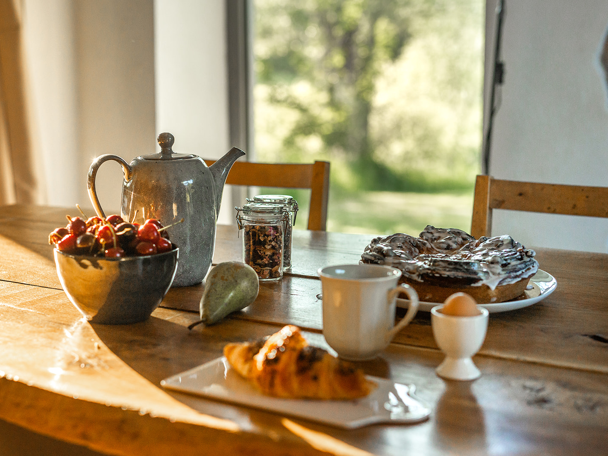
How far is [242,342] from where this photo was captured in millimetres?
669

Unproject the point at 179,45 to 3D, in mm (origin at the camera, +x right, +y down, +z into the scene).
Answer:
(-548, -802, 2520)

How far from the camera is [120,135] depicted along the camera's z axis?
2527mm

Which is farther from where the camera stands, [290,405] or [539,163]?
[539,163]

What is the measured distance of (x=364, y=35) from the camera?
4.35 m

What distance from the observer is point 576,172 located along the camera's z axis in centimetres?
226

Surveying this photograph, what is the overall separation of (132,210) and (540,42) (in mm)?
1921

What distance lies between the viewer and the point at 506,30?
2.28 metres

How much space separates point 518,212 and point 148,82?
165cm

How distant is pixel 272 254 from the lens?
0.96 metres

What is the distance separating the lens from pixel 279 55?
13.9 feet

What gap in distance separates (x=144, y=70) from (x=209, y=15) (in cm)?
45

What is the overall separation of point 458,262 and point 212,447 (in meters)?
0.43

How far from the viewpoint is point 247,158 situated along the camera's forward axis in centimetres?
281

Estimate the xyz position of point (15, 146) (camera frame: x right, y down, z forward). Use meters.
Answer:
(-1.16, -0.33, 2.29)

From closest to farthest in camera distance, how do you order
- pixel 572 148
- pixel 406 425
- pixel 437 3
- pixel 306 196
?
pixel 406 425 → pixel 572 148 → pixel 437 3 → pixel 306 196

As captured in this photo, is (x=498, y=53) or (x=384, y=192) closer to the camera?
(x=498, y=53)

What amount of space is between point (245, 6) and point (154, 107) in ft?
2.37

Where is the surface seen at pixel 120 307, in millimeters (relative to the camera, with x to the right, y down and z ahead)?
(-232, 100, 724)

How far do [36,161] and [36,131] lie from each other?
0.12m

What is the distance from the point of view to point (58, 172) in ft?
8.42

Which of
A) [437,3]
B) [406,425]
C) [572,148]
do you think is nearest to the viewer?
[406,425]

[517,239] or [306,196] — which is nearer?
[517,239]
